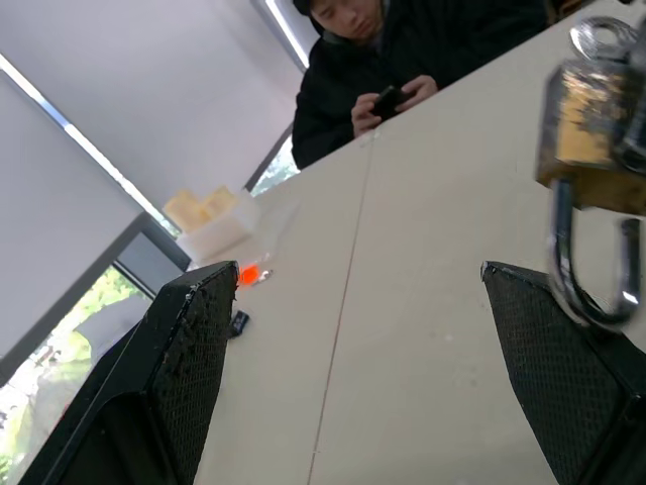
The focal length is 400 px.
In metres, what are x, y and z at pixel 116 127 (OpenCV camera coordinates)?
(-0.477, -0.272, 0.920)

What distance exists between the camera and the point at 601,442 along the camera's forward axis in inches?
2.34

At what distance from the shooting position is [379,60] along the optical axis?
938 mm

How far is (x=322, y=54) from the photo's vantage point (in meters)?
0.998

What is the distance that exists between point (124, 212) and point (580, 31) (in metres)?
0.945

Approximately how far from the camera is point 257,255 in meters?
0.562

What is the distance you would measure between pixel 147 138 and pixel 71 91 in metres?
0.181

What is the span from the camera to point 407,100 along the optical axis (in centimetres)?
80.2

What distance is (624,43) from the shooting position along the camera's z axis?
2.99 inches

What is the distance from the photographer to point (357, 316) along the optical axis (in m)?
0.330

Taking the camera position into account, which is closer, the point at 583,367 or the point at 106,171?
the point at 583,367

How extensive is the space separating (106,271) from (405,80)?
2.520 feet

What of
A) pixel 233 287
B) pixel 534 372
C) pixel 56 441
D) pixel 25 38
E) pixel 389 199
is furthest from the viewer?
pixel 25 38

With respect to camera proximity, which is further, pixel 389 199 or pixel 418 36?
pixel 418 36

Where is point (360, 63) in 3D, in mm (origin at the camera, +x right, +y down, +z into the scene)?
(93, -436, 955)

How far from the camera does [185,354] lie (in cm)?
6.8

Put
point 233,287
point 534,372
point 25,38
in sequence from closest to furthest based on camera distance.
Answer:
1. point 534,372
2. point 233,287
3. point 25,38

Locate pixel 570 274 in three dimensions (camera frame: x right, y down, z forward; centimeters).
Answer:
(4.1, 0.5, 6.5)

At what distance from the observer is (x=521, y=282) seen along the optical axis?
8.2 centimetres

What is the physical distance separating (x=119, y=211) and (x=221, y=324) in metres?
0.903

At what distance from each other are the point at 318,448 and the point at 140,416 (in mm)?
223

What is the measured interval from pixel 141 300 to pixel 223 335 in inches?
15.21

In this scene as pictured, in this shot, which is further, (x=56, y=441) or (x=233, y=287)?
(x=233, y=287)
